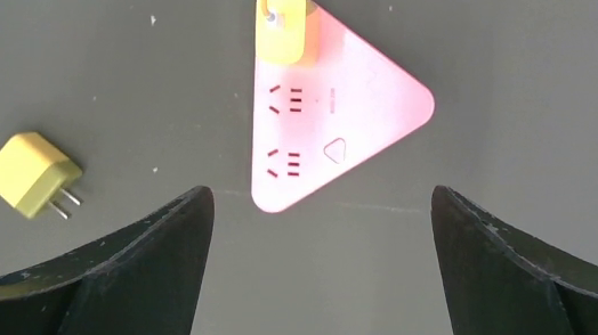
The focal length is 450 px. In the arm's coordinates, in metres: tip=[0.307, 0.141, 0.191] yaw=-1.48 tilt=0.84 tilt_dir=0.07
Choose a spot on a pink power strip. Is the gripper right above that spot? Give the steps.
Pink power strip: pixel (333, 113)
Where the gripper would land: (318, 158)
Error right in the picture ≈ 0.010 m
Error up in the picture ≈ 0.029 m
Picture right, in the arm's axes = (cos(yaw), sin(yaw)) = (cos(-1.48), sin(-1.48)) = (0.091, -0.996)
Picture up, in the arm's axes = (-sin(yaw), cos(yaw)) = (0.996, 0.091)
Move = error right · picture right + error up · picture up = 0.010 · (0.091, -0.996) + 0.029 · (0.996, 0.091) = (0.030, -0.007) m
Target = tip + move = (0.307, 0.141) + (0.030, -0.007) = (0.337, 0.134) m
Distance to move = √(0.030² + (-0.007)²) = 0.031 m
Lined up (within 0.02 m)? 0.031 ≥ 0.02, so no
